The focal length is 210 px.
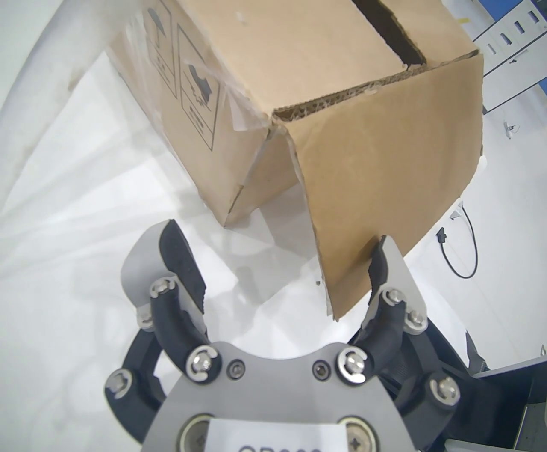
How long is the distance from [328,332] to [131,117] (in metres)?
0.32

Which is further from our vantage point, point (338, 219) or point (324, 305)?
point (324, 305)

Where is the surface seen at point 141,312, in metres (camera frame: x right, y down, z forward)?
(-0.056, 0.035, 0.080)

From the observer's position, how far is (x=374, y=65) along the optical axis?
0.349 ft

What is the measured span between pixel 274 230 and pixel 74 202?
0.628 ft

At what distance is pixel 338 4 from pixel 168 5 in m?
0.10

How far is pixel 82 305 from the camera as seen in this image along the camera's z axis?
0.524ft

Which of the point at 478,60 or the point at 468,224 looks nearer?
the point at 478,60

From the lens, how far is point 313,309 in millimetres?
230

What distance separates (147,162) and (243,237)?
4.91 inches

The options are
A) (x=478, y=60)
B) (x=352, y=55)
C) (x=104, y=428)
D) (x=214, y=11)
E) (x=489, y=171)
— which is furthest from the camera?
(x=489, y=171)

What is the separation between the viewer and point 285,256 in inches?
9.14

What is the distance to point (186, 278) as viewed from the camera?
3.83 inches

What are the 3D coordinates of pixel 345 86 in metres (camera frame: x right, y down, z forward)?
(0.031, -0.064, 0.092)

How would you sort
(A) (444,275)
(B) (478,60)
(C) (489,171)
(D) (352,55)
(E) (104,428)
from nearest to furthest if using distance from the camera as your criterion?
(D) (352,55)
(E) (104,428)
(B) (478,60)
(A) (444,275)
(C) (489,171)

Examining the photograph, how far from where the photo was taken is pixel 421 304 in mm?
84

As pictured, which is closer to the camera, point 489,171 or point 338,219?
point 338,219

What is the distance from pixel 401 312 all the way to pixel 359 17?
0.17 m

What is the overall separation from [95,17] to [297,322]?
431 millimetres

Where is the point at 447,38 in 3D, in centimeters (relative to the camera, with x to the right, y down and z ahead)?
(16.2, -18.1, 17.4)

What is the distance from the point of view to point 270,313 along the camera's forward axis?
0.21 m

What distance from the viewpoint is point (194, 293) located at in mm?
98

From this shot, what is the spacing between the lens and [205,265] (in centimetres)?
20.1
